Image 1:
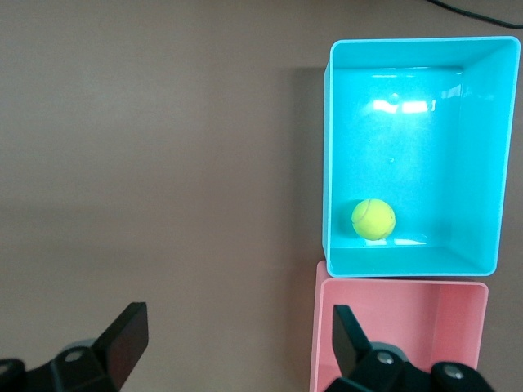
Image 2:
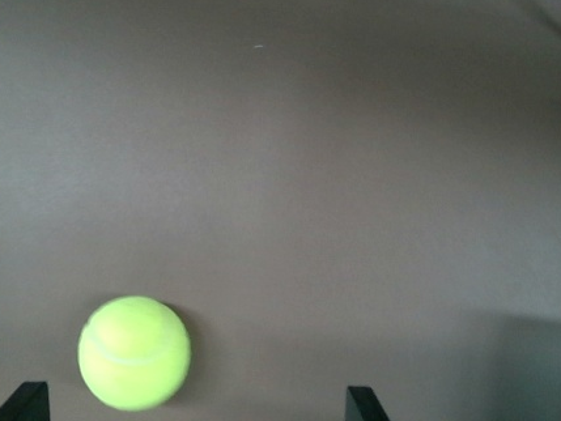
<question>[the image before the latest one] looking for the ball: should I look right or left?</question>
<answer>right</answer>
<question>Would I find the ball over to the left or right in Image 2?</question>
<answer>left</answer>
